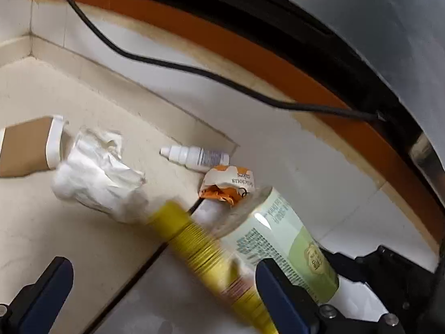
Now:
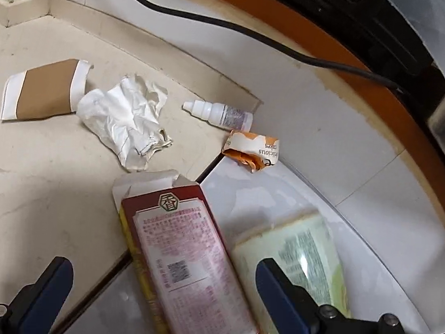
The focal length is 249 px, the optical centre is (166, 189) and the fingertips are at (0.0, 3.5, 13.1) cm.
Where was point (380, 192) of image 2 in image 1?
[363, 225]
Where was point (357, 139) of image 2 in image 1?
[337, 176]
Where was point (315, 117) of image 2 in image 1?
[293, 157]
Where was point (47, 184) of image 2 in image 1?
[30, 242]
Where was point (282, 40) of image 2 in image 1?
[255, 83]
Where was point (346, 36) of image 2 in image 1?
[324, 72]
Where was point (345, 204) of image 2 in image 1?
[328, 238]
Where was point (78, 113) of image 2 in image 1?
[56, 169]
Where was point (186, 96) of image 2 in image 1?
[163, 141]
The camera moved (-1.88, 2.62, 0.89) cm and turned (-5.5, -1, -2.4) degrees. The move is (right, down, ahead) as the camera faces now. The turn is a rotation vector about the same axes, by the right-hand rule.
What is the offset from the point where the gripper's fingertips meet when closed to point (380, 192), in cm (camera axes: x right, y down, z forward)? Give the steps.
Match in image 1: (363, 225)
Lens distortion: too large to triangulate
Estimated depth ~ 20.8 cm
Right of the camera ~ 24.8 cm
Down from the camera ~ 0.4 cm
Offset = (right, down, depth) - fingertips = (24.8, 0.4, 20.8) - (0.0, 3.5, 13.1) = (24.8, -3.1, 7.7) cm
Between the fingers? no
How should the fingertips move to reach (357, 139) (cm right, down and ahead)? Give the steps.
Match in image 1: (337, 176)
Lens distortion: too large to triangulate
Estimated depth ~ 19.9 cm
Right of the camera ~ 20.0 cm
Down from the camera ~ -5.2 cm
Offset = (right, down, depth) - fingertips = (20.0, -5.2, 19.9) - (0.0, 3.5, 13.1) = (20.0, -8.7, 6.8) cm
Between the fingers? no
